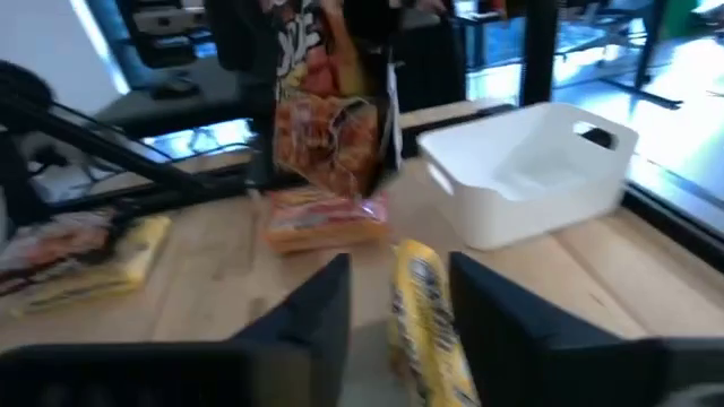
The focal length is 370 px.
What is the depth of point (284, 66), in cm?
15.3
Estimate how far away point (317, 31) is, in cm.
14.1
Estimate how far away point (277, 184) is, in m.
0.521
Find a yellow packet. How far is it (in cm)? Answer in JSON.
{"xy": [425, 345], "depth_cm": 16.9}
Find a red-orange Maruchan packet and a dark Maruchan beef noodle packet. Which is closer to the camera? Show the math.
Red-orange Maruchan packet: at (318, 219), depth ≈ 38.9 cm
Dark Maruchan beef noodle packet: at (337, 146), depth ≈ 14.7 cm
Compare the depths: 14.7 < 38.9
Answer: dark Maruchan beef noodle packet
